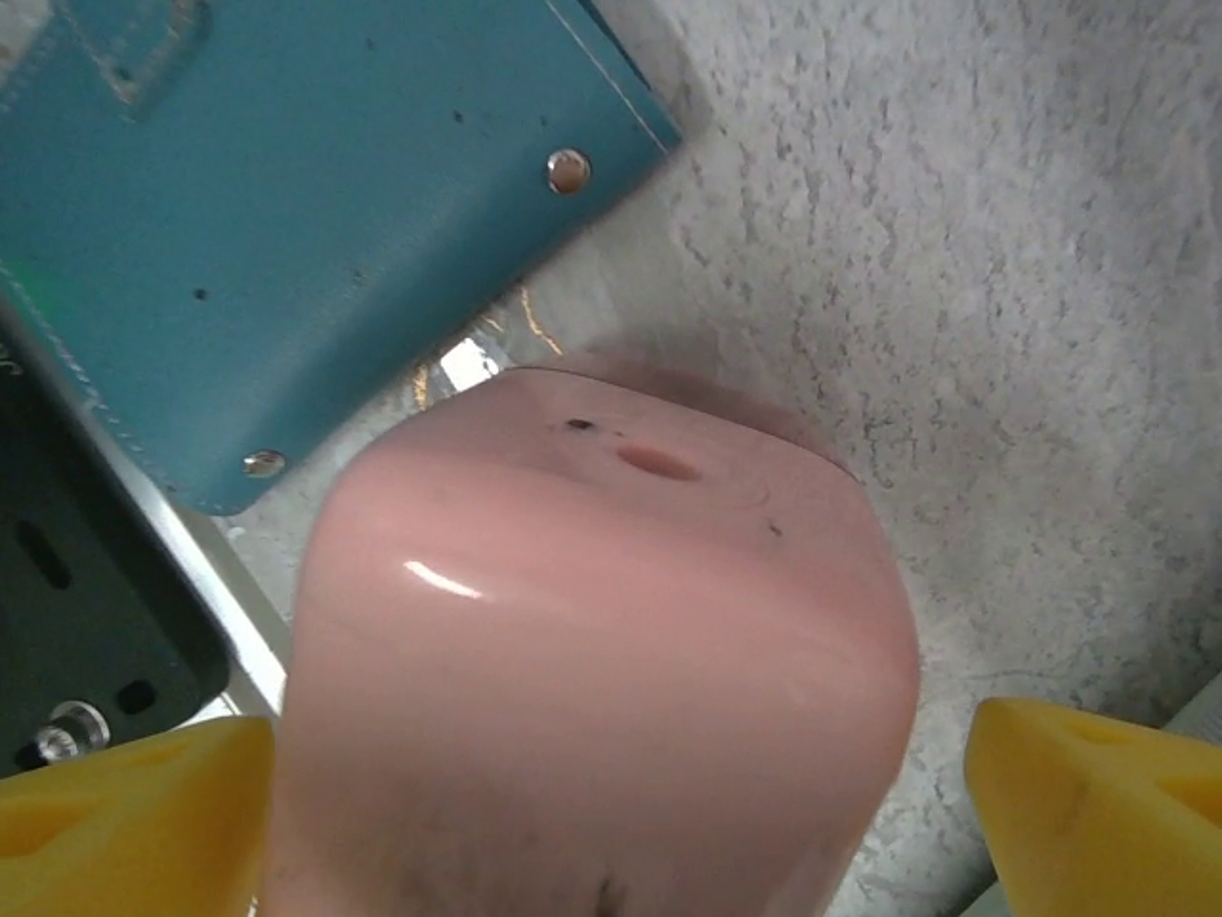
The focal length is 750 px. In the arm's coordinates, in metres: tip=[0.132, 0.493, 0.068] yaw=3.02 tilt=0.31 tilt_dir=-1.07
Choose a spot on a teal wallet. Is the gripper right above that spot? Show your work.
Teal wallet: at (325, 191)
Going straight down, the gripper lands at: (667, 601)
Offset right in the picture ≈ -0.048 m
Offset up in the picture ≈ 0.072 m
Picture right, in the arm's axes = (cos(yaw), sin(yaw)) = (cos(3.02), sin(3.02)) = (-0.993, 0.121)
Picture up, in the arm's axes = (-sin(yaw), cos(yaw)) = (-0.121, -0.993)
Move = offset right · picture right + offset up · picture up = -0.048 · (-0.993, 0.121) + 0.072 · (-0.121, -0.993) = (0.039, -0.077) m
Target = tip + move = (0.132, 0.493) + (0.039, -0.077) = (0.171, 0.416) m
Distance to move = √(0.039² + (-0.077)²) = 0.086 m
Lined up (within 0.02 m)? 0.086 ≥ 0.02, so no
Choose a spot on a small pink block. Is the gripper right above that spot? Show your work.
Small pink block: at (594, 631)
Going straight down, the gripper lands at: (667, 601)
Offset right in the picture ≈ 0.005 m (measured parallel to the ground, though from here the point appears left of the landing spot)
Offset up in the picture ≈ 0.029 m (measured parallel to the ground, though from here the point appears below the landing spot)
Picture right, in the arm's axes = (cos(yaw), sin(yaw)) = (cos(3.02), sin(3.02)) = (-0.993, 0.121)
Picture up, in the arm's axes = (-sin(yaw), cos(yaw)) = (-0.121, -0.993)
Move = offset right · picture right + offset up · picture up = 0.005 · (-0.993, 0.121) + 0.029 · (-0.121, -0.993) = (-0.008, -0.028) m
Target = tip + move = (0.132, 0.493) + (-0.008, -0.028) = (0.124, 0.465) m
Distance to move = √((-0.008)² + (-0.028)²) = 0.029 m
Lined up (within 0.02 m)? 0.029 ≥ 0.02, so no
